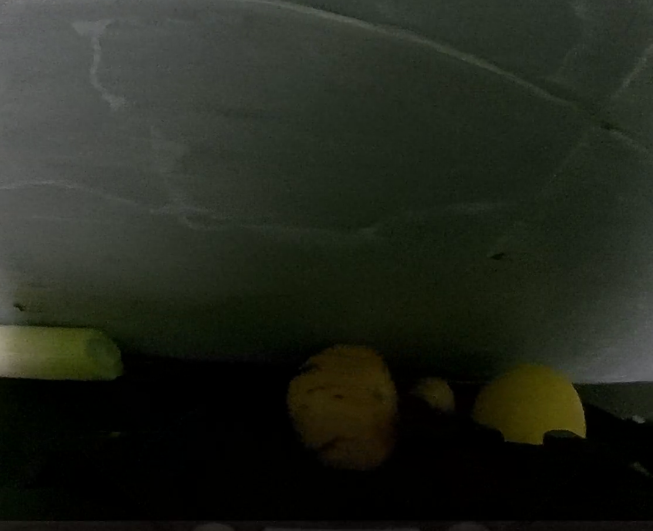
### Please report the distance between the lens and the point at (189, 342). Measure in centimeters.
15.5

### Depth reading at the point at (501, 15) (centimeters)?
7.0

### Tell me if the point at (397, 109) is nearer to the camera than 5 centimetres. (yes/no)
no

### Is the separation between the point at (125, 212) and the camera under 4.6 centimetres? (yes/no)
no

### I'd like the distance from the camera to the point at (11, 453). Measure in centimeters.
11.9

